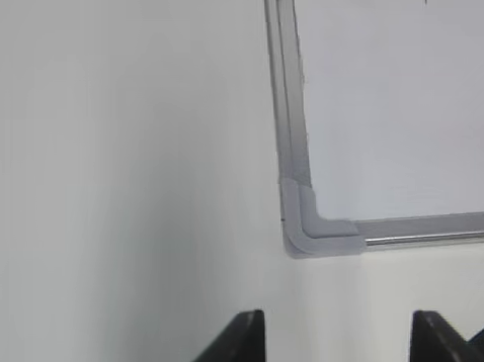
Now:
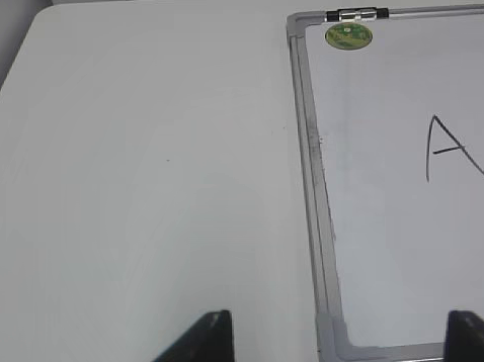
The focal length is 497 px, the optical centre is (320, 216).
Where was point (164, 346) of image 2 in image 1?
[96, 211]
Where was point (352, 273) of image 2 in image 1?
[324, 128]
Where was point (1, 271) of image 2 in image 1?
out of view
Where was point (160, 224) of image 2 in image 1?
[73, 46]
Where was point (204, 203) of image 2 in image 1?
[130, 17]
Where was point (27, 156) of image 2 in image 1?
out of view
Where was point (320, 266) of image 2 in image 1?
[285, 117]
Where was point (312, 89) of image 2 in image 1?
out of view
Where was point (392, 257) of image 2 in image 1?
[373, 108]
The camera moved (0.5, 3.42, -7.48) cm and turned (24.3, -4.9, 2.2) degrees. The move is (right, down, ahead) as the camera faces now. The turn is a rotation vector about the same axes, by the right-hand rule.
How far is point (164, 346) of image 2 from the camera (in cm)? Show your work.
In image 1: (96, 211)
Lens distortion: small
Corrected for the turn = (96, 211) rotated by (-24.3, 4.9, -2.2) degrees = (132, 439)
Parallax in y = 439 - 346 = 93 px
Pixels from centre = 439 - 216 = 223 px
Depth = (focal length * move down - pixels from centre * move ahead) / parallax = (497 * 3.42 - 223 * (-7.48)) / 93 = (1699.74 - (-1668.04)) / 93 = 3367.78 / 93 = 36.2 cm
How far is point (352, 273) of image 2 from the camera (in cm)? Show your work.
In image 1: (324, 128)
Lens distortion: small
Corrected for the turn = (324, 128) rotated by (-24.3, 4.9, -2.2) degrees = (368, 342)
Parallax in y = 342 - 273 = 69 px
Pixels from centre = 342 - 216 = 126 px
Depth = (focal length * move down - pixels from centre * move ahead) / parallax = (497 * 3.42 - 126 * (-7.48)) / 69 = (1699.74 - (-942.48)) / 69 = 2642.22 / 69 = 38.3 cm
